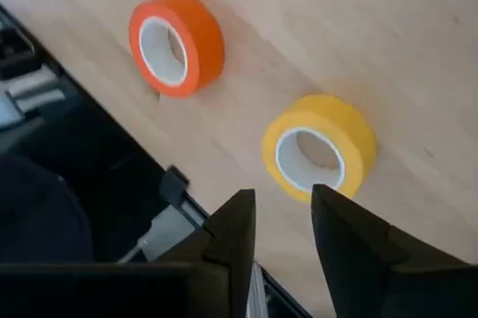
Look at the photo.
[request] If the photo is flipped horizontally, on which side of the yellow roll near (323, 117) would the orange roll near (175, 14) appear: left or right? Return JSON.
[reply] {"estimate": "right"}
[request] Viewed upside down, would the yellow roll near (323, 117) look lower in the photo than the orange roll near (175, 14)? Return JSON.
[reply] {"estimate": "no"}
[request] Shove the orange roll near (175, 14) away from the yellow roll near (323, 117): does it go right or left in this picture? Return JSON.
[reply] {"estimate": "left"}
[request] Suppose a haze effect is added that grows stronger toward the top of the picture; which of the yellow roll near (323, 117) or the orange roll near (175, 14) looks hazier? Return JSON.
[reply] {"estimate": "the orange roll"}
